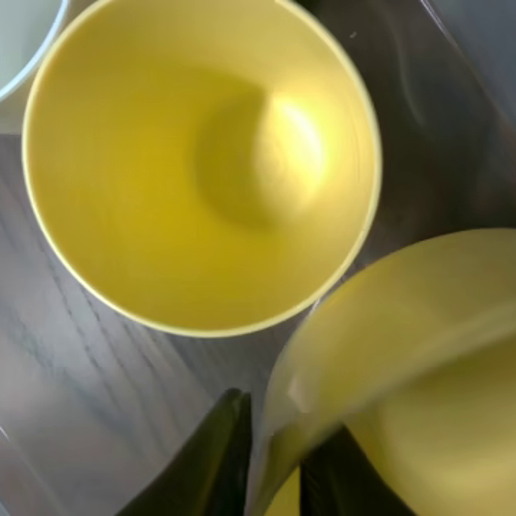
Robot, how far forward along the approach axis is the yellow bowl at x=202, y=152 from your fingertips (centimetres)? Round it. 10 centimetres
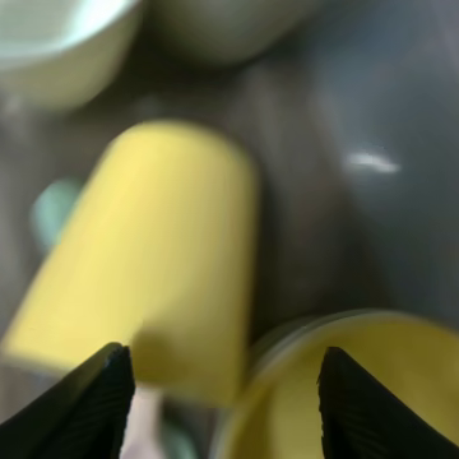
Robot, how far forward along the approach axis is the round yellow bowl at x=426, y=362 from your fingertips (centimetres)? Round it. 4 centimetres
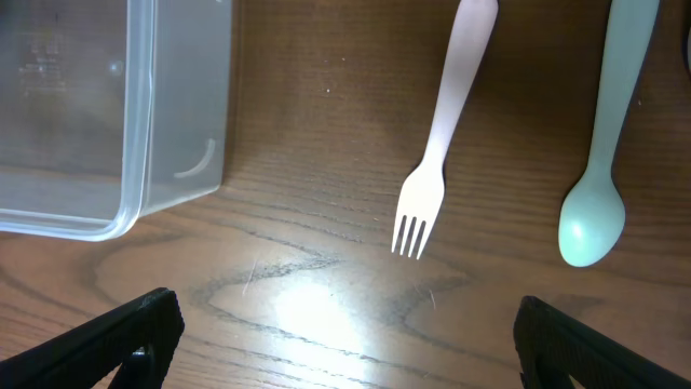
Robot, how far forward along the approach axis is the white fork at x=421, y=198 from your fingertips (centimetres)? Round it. 13 centimetres
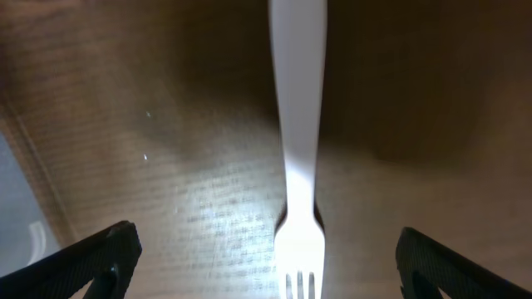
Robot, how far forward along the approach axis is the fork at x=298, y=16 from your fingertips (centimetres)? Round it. 5 centimetres
